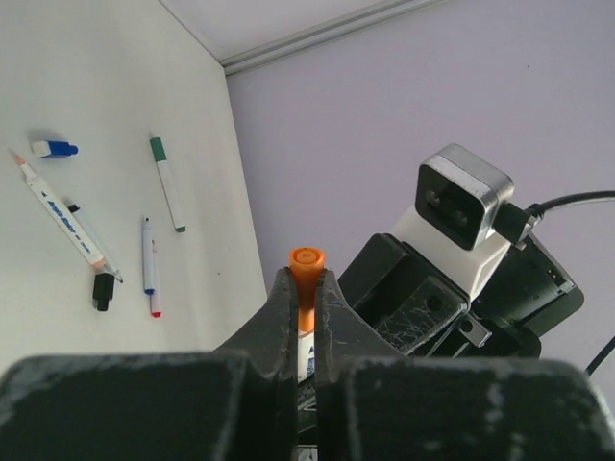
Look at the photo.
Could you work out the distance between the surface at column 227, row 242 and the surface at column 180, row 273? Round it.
0.16 m
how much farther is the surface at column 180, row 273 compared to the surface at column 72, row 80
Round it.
0.10 m
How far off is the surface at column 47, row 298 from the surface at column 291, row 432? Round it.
0.33 m
